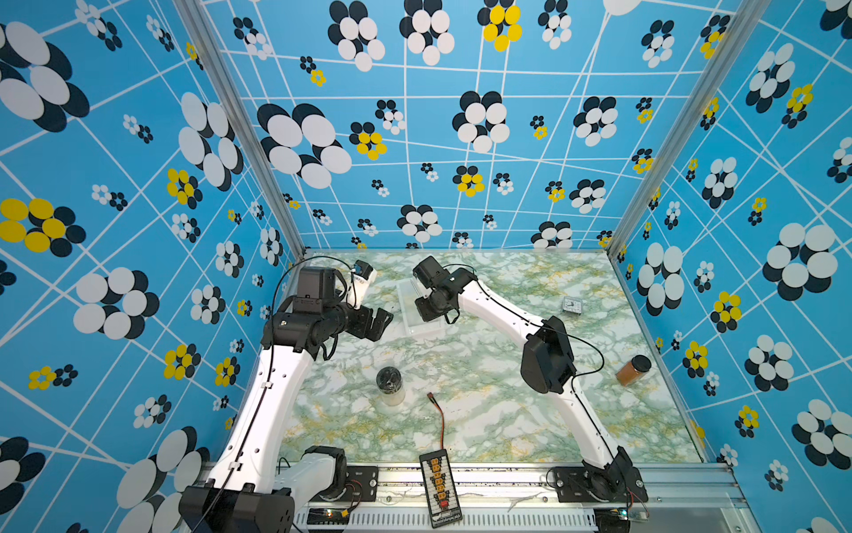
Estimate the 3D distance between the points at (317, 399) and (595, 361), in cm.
79.0
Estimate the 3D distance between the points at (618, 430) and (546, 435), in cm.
18.8
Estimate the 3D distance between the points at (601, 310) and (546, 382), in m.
0.578
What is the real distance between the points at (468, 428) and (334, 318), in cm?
47.3
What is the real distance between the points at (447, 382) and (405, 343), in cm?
17.6
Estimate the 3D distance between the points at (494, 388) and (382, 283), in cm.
50.9
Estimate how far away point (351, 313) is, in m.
0.634
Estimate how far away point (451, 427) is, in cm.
83.4
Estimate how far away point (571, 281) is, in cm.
113.3
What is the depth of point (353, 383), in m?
0.909
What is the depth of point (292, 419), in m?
0.846
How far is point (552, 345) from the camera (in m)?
0.640
